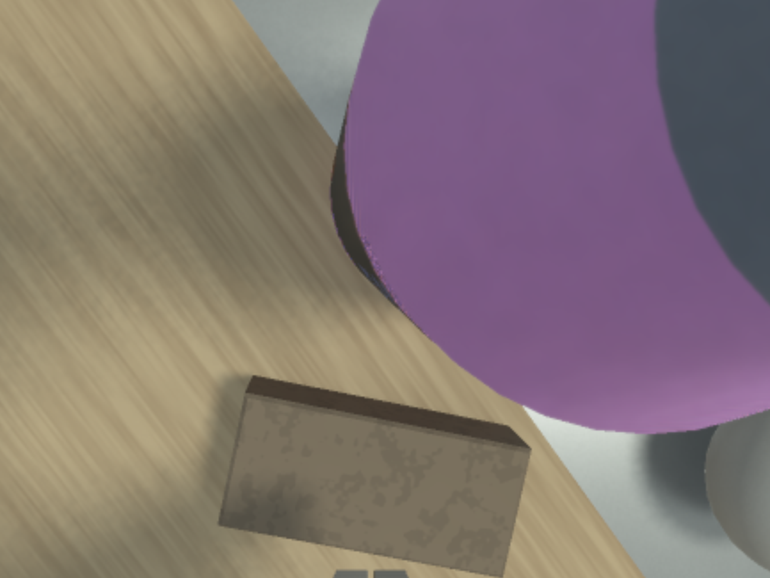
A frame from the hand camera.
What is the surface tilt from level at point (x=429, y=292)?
67 degrees
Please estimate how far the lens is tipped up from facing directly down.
7 degrees
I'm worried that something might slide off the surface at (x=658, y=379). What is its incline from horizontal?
67 degrees
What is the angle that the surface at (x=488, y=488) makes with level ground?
0 degrees
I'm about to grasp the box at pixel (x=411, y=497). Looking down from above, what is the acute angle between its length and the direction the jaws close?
12 degrees
